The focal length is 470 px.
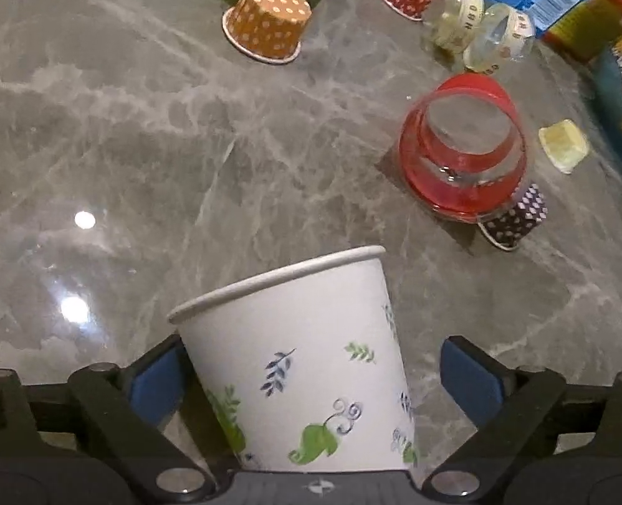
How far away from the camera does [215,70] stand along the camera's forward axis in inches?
8.67

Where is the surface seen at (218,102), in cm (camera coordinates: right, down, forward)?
(-4.5, -7.2, 21.3)

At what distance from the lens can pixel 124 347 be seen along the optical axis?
15.0 centimetres

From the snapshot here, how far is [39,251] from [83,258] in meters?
0.017

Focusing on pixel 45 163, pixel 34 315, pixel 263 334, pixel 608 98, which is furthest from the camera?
pixel 608 98

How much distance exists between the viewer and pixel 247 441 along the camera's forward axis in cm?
12.0

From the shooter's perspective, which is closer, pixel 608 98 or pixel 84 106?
pixel 84 106

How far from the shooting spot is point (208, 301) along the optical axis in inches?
4.48

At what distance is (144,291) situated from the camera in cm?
16.1

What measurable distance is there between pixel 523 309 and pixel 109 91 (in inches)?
10.20

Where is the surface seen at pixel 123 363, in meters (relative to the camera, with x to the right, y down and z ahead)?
(-0.064, 0.038, 0.148)

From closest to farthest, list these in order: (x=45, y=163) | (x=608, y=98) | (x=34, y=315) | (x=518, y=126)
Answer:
(x=34, y=315) < (x=45, y=163) < (x=518, y=126) < (x=608, y=98)

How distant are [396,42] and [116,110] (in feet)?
0.736

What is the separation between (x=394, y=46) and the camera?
316 mm

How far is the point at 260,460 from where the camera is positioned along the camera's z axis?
0.119 metres

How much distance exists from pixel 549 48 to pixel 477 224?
1.444ft

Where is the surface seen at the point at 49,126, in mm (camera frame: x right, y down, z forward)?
(-108, -51, 165)

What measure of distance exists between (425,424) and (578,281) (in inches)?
7.89

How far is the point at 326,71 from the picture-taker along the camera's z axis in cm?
26.3

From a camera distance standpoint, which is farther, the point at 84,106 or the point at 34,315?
the point at 84,106

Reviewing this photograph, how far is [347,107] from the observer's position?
0.846ft

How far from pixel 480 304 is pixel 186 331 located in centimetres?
17.8
